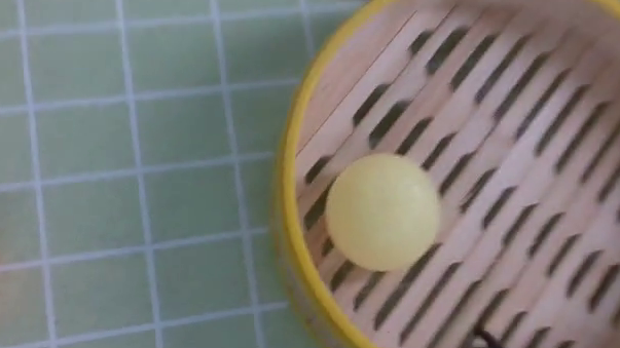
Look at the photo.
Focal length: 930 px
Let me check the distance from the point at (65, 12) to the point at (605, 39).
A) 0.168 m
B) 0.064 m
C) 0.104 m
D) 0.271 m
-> D
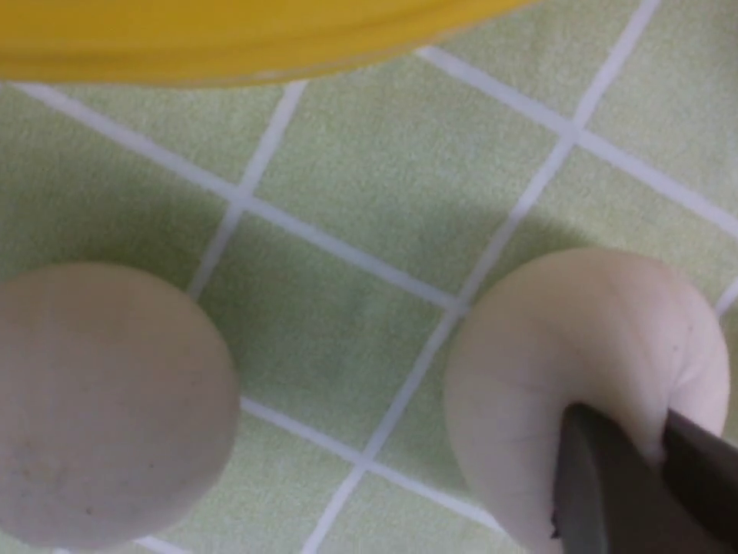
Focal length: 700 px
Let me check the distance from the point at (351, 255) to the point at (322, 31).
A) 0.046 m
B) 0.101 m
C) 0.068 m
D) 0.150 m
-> C
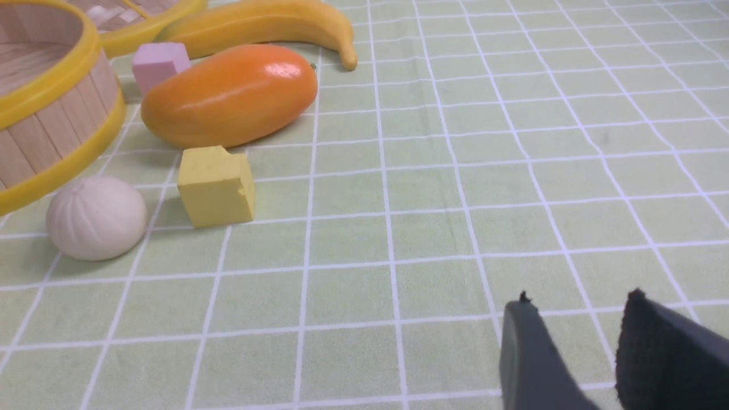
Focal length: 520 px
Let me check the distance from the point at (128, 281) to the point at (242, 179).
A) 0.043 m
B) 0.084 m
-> B
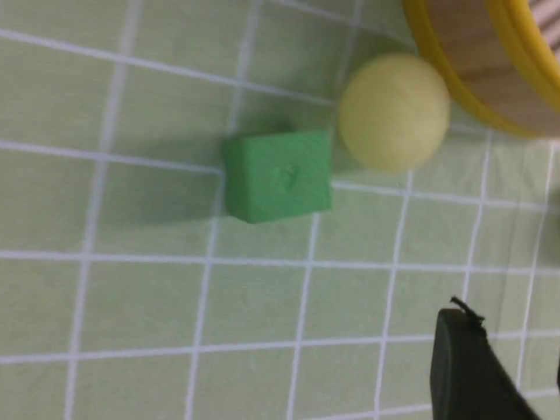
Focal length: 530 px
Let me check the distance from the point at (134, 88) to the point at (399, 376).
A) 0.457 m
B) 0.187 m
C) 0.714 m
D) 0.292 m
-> B
